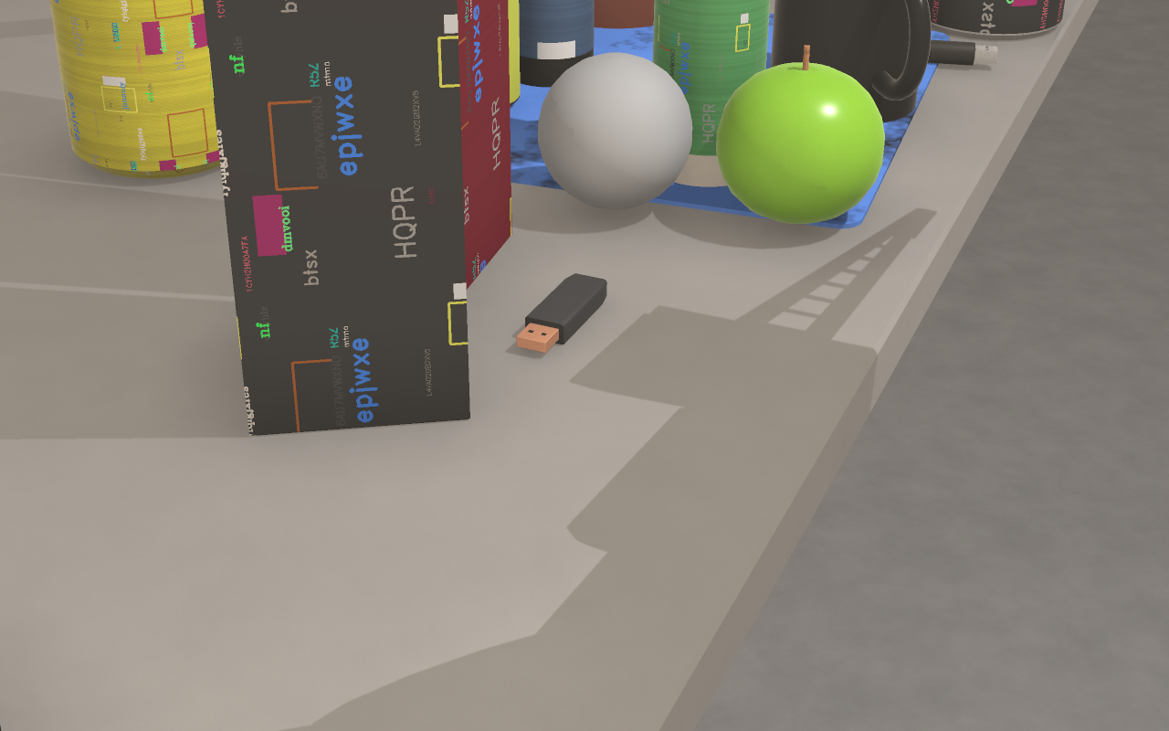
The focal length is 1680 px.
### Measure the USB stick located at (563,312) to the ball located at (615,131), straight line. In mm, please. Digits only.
98

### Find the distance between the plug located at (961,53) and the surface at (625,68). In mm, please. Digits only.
272

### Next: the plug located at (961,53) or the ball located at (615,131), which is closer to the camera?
ball

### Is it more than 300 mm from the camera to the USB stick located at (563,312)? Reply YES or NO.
YES

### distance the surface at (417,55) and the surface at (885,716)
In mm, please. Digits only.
1167

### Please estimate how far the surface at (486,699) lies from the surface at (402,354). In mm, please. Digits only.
149

